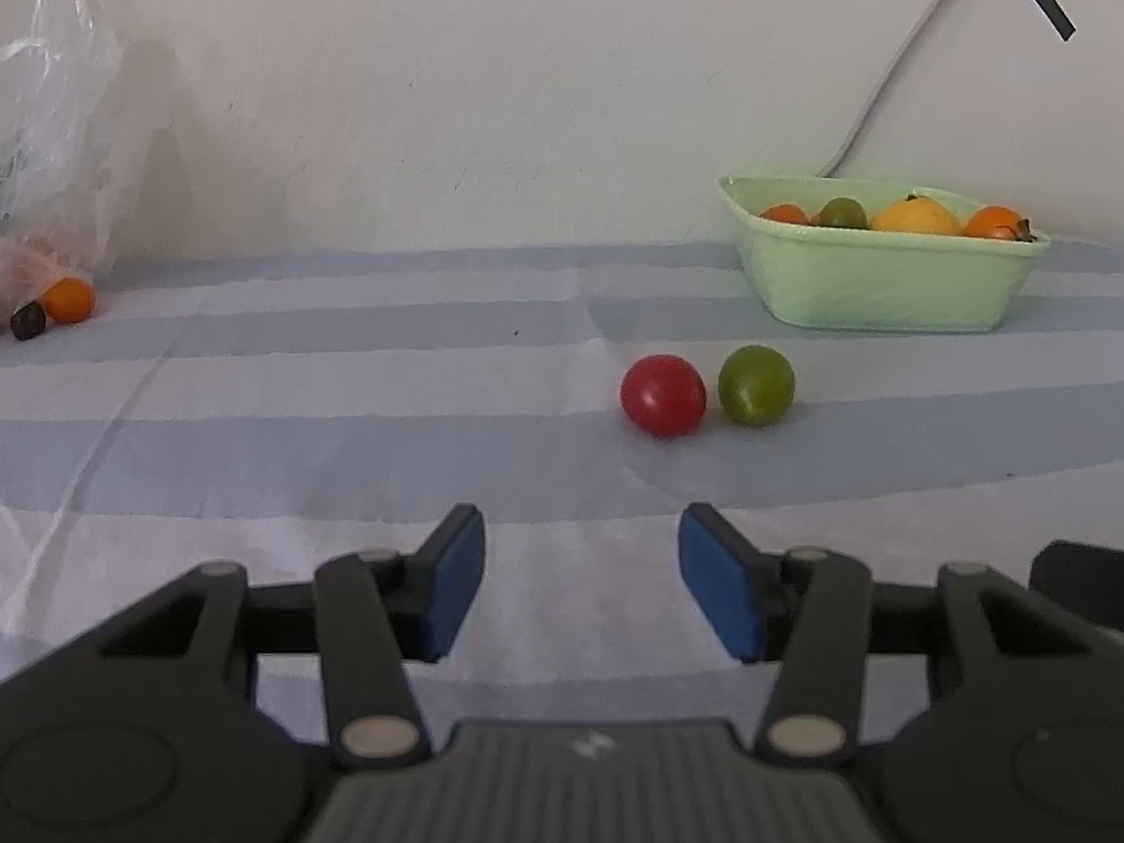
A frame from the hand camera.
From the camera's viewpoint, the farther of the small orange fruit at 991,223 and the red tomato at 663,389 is the small orange fruit.
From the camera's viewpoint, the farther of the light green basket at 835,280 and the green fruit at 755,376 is the light green basket.
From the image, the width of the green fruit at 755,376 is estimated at 2.8 cm.
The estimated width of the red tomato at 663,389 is 2.9 cm.
